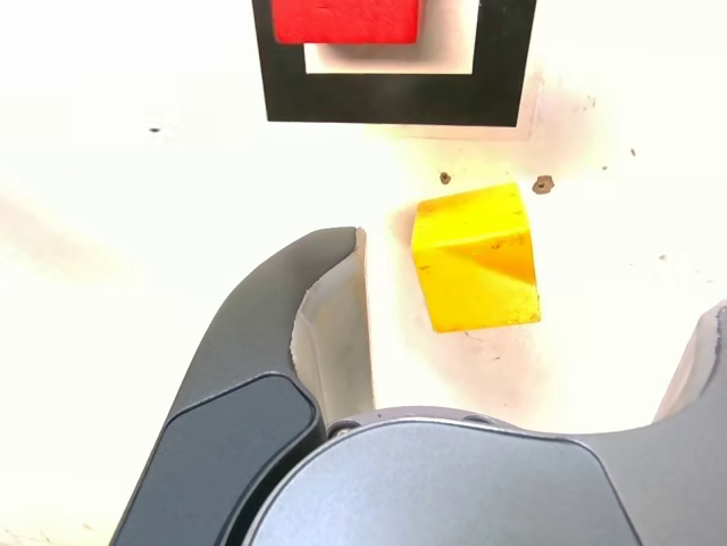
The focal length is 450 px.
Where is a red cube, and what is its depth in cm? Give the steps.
Position in the image: (301, 22)
Opposite edges: (274, 22), (418, 22)
Apparent size = 418 - 274 = 144 px
Physical size ≈ 4.0 cm
Distance = focal length * physical size / apparent size = 450 * 4.0 / 144 = 12.5 cm
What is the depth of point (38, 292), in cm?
26.2
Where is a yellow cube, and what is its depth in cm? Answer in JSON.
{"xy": [470, 239], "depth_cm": 15.2}
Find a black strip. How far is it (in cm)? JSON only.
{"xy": [483, 97], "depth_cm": 16.3}
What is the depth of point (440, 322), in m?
0.172
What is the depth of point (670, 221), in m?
0.176
